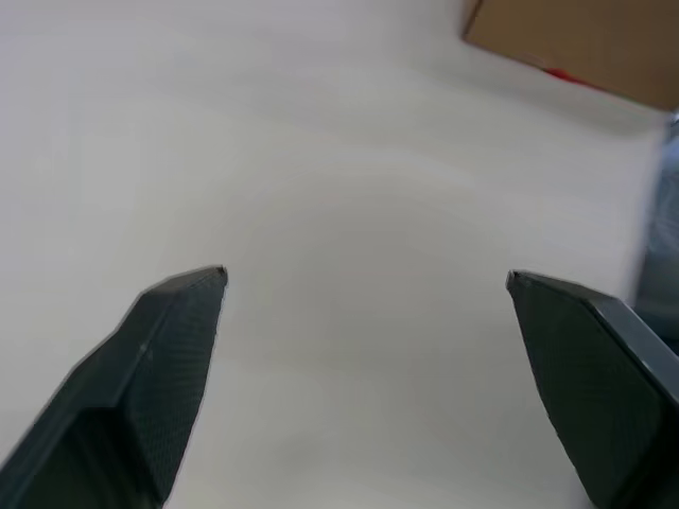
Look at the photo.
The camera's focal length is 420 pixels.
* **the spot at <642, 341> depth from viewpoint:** 6.4 cm
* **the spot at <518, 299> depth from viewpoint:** 9.7 cm
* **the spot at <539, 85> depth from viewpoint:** 26.1 cm
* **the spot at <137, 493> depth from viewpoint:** 6.3 cm
